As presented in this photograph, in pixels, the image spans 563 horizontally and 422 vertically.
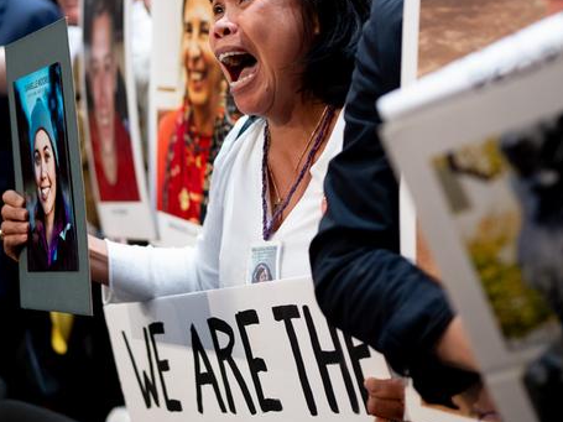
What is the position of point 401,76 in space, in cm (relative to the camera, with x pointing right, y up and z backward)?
(11, 13, -127)

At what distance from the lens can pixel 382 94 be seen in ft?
4.37

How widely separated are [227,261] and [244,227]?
0.05 meters

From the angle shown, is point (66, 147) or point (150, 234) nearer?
point (66, 147)

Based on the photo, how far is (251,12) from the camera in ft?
6.09

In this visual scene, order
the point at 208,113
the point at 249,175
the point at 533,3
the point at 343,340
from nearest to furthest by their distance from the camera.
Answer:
the point at 533,3
the point at 343,340
the point at 249,175
the point at 208,113

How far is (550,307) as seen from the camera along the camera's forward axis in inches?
33.7

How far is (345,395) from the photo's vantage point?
5.24ft

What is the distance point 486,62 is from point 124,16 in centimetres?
195

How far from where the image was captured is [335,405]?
1.62m

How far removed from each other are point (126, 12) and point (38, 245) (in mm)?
938

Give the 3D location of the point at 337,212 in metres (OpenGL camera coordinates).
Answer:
(0.05, 0.00, -1.31)

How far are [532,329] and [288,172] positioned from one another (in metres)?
1.02

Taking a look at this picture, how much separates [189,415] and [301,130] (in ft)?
1.39

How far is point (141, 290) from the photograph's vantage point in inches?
80.9

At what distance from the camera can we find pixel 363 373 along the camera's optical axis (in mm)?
1561

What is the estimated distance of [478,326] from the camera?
2.83 feet

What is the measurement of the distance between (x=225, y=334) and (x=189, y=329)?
0.35ft

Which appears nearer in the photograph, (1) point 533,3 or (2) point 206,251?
(1) point 533,3

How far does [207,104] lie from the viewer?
248cm

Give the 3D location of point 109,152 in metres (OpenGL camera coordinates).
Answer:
(-0.36, 0.12, -2.88)

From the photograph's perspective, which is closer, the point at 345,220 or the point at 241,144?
the point at 345,220

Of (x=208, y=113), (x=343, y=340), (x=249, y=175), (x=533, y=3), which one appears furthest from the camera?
(x=208, y=113)
